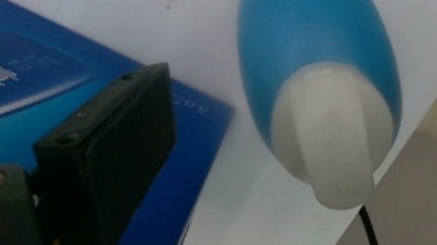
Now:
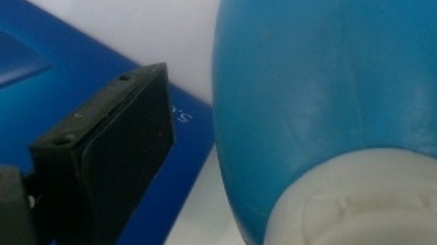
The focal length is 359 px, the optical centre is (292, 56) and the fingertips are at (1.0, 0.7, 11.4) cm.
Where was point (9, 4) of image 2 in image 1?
[57, 31]
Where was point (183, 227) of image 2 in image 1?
[205, 209]
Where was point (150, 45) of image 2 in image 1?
[170, 56]
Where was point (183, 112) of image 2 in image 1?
[202, 107]
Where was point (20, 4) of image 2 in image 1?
[65, 31]
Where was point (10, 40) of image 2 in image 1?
[67, 58]
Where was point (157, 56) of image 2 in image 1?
[176, 64]
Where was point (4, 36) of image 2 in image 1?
[61, 55]
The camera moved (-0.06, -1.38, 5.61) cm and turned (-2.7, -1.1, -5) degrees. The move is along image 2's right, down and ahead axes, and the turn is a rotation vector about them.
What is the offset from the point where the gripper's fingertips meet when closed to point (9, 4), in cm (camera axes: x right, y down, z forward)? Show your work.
Same point in image 1: (57, 31)
Lens distortion: small
With the camera's turn undone = (57, 31) rotated by (2.7, 1.1, 5) degrees = (69, -6)
Parallax in x = 69 − 9 = 60 px
Pixels from centre = 69 − 292 = -223 px
Depth = (focal length × move right − pixels from centre × move ahead) ÷ parallax = (359 × (-0.06) − (-223) × 5.61) ÷ 60 = (-21.54 − (-1251.03)) ÷ 60 = 1229.49 ÷ 60 = 20.5 cm
Right of the camera ≈ -16.4 cm
Down from the camera ≈ -3.0 cm
Offset = (right, down, depth) − fingertips = (-16.4, -3.0, 20.5) − (1.0, 0.7, 11.4) = (-17.4, -3.7, 9.1) cm
If I closed now, would that point be between the fingertips? no
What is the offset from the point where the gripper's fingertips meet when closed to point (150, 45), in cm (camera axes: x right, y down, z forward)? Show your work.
Same point in image 1: (170, 56)
Lens distortion: small
With the camera's turn undone = (170, 56) rotated by (2.7, 1.1, 5) degrees = (179, 29)
Parallax in x = 179 − 150 = 29 px
Pixels from centre = 179 − 292 = -113 px
Depth = (focal length × move right − pixels from centre × move ahead) ÷ parallax = (359 × (-0.06) − (-113) × 5.61) ÷ 29 = (-21.54 − (-633.93)) ÷ 29 = 612.39 ÷ 29 = 21.1 cm
Right of the camera = (x − centre x) × depth ÷ focal length = (150 − 292) × 21.1 ÷ 359 = -8.3 cm
Down from the camera = (y − centre y) × depth ÷ focal length = (45 − 56) × 21.1 ÷ 359 = -0.6 cm
Offset = (right, down, depth) − fingertips = (-8.3, -0.6, 21.1) − (1.0, 0.7, 11.4) = (-9.3, -1.3, 9.7) cm
If I closed now, would that point be between the fingertips? no
